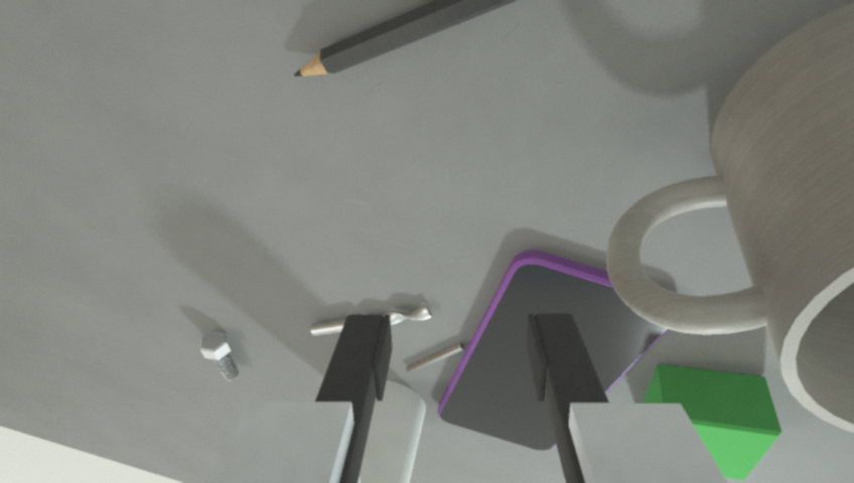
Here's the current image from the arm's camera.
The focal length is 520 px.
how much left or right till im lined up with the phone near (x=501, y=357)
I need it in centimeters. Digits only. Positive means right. 2.4
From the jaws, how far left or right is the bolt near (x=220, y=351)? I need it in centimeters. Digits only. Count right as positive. -14.2
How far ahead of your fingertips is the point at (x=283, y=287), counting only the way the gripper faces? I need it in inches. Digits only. 4.5
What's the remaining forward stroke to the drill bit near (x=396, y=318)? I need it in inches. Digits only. 4.0
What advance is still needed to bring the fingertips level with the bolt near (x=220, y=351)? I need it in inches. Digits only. 5.1
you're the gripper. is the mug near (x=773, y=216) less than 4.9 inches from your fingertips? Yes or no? Yes
